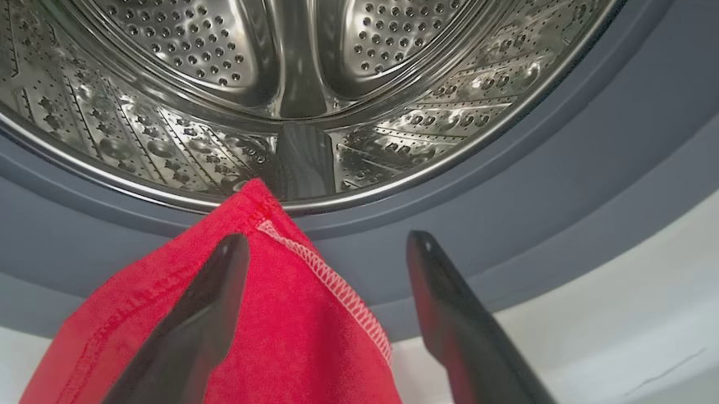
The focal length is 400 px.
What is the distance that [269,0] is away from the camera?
41.4 centimetres

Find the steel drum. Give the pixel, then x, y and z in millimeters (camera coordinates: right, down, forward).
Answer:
(293,15), at (-71, -204, 426)

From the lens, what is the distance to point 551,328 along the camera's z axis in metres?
0.174

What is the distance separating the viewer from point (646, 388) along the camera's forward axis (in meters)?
0.176

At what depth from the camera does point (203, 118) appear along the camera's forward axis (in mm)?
419

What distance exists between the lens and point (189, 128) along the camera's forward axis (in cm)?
40.4
